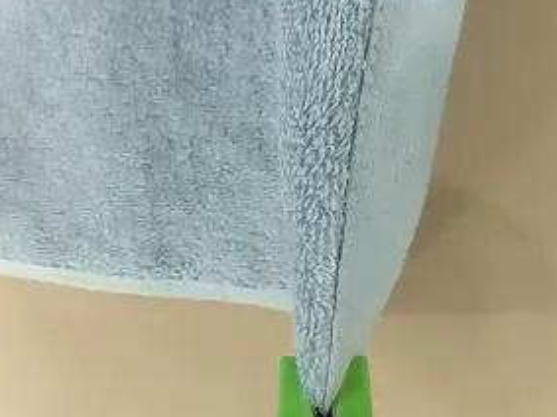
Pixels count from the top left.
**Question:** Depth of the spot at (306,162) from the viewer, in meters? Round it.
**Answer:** 0.13m

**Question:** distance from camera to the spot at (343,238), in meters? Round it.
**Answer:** 0.13m

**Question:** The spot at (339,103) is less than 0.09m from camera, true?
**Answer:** no

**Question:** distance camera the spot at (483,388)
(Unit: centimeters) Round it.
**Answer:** 24cm

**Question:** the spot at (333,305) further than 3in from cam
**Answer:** yes

